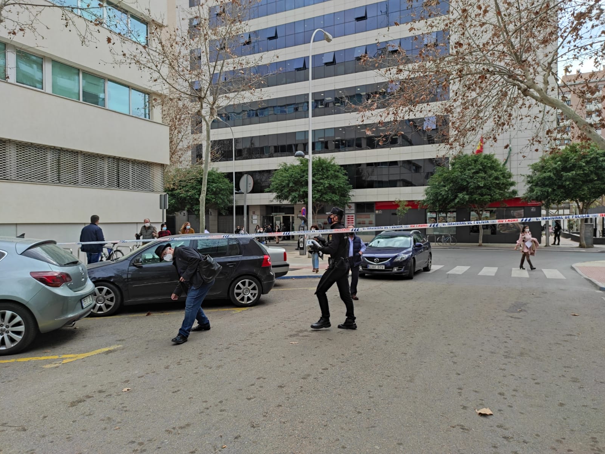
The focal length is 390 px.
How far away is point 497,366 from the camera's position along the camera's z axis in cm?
448

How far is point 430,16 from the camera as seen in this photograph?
9851 millimetres

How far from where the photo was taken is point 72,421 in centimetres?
321

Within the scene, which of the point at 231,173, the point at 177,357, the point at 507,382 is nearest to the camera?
the point at 507,382

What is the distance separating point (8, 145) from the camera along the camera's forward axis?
11554 mm

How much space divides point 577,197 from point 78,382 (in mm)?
32966

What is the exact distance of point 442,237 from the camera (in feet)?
119

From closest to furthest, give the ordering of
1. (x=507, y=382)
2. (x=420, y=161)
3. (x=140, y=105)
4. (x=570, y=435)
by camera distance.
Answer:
(x=570, y=435) → (x=507, y=382) → (x=140, y=105) → (x=420, y=161)

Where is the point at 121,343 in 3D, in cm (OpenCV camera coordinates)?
(-255, 163, 550)

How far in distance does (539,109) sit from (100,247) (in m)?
27.7

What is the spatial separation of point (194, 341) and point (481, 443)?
384cm

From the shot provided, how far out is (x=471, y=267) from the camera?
1614cm

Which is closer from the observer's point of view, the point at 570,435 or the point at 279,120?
the point at 570,435

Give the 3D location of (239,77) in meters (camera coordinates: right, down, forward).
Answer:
(-2.53, -5.94, 15.58)

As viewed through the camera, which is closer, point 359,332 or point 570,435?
point 570,435

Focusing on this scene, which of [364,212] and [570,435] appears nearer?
[570,435]

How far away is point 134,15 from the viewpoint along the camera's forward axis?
15.4 meters

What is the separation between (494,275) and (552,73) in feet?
22.2

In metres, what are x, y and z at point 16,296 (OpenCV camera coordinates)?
(-3.59, 0.87, 4.91)

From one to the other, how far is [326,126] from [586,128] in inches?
1271

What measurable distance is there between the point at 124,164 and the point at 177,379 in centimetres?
1329

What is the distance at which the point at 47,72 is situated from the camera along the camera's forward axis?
12.5 m

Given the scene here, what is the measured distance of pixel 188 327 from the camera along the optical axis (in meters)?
5.40
